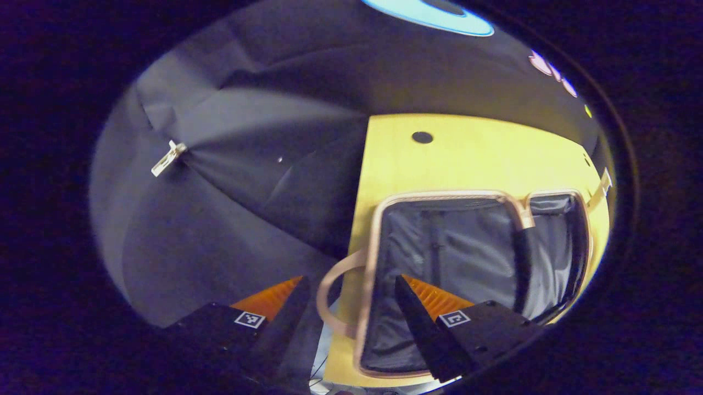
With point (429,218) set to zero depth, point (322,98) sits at 132 mm.
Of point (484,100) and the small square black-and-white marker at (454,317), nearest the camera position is the small square black-and-white marker at (454,317).
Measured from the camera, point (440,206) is 247 mm away.
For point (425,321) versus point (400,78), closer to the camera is point (425,321).
